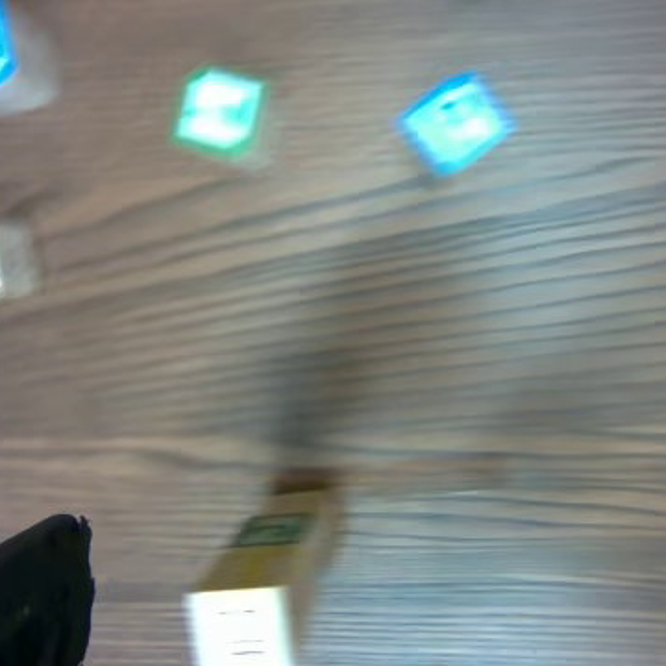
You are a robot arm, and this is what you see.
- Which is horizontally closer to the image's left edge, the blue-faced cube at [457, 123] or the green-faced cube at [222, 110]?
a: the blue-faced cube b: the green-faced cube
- b
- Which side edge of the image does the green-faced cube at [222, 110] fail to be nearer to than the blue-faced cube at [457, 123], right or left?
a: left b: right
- b
